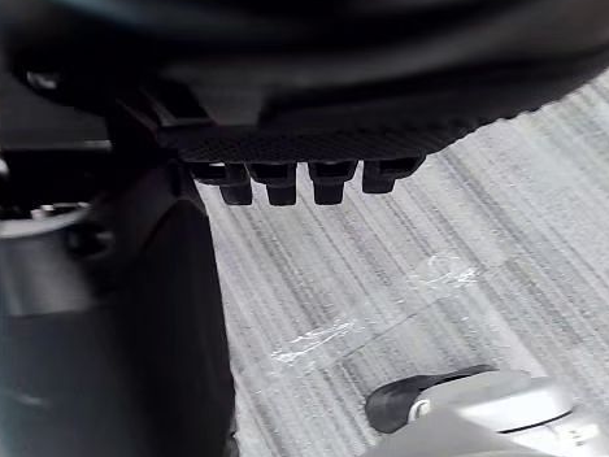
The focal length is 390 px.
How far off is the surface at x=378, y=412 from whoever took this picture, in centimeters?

Approximately 54.7 cm.

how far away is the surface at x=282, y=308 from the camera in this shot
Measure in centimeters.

About 64.2 cm.

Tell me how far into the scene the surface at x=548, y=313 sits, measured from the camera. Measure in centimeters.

55.6 cm, roughly.

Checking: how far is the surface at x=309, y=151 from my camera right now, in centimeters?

About 6.6 cm.

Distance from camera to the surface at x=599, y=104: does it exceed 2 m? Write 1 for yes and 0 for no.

0

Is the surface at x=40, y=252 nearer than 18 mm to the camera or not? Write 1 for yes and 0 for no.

0

